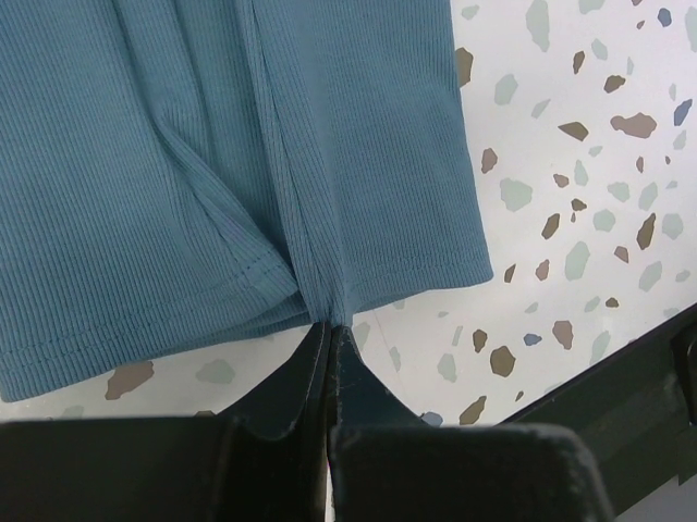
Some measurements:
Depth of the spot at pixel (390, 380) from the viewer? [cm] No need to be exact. 20 centimetres from the camera.
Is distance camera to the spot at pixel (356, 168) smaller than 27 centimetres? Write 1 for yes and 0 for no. 1
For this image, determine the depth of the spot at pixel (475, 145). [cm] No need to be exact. Close to 19 centimetres.
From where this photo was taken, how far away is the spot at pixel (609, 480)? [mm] That's 265 millimetres.
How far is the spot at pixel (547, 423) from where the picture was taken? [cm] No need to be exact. 24 centimetres.
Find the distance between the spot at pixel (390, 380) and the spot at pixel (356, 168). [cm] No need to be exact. 10 centimetres
